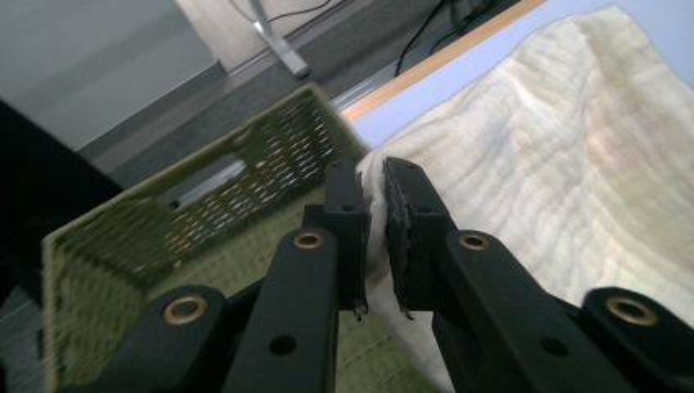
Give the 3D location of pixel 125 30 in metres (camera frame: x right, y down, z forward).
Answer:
(-0.827, -0.621, 1.313)

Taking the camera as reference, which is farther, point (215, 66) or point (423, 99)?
point (215, 66)

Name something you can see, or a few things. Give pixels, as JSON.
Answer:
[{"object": "cream folded cloth", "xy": [565, 154]}]

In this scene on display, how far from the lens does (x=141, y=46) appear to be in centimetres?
138.1

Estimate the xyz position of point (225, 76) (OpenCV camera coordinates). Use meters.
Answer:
(-0.565, -0.558, 1.639)

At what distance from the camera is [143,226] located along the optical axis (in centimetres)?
33.0

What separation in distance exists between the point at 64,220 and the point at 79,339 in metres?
1.07

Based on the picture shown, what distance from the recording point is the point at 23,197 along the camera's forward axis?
38.90 inches

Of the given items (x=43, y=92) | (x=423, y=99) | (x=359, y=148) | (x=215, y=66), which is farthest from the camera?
(x=215, y=66)

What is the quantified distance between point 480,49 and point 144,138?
4.922ft

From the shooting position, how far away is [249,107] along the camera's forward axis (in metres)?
1.50

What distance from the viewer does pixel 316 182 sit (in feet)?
1.30

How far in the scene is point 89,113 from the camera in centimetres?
143.5

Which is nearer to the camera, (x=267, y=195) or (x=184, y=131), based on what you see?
(x=267, y=195)

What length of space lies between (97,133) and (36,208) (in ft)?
1.95

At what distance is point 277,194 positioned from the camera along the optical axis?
38.9cm

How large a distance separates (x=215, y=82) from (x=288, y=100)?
149.5cm

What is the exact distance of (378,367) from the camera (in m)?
0.29
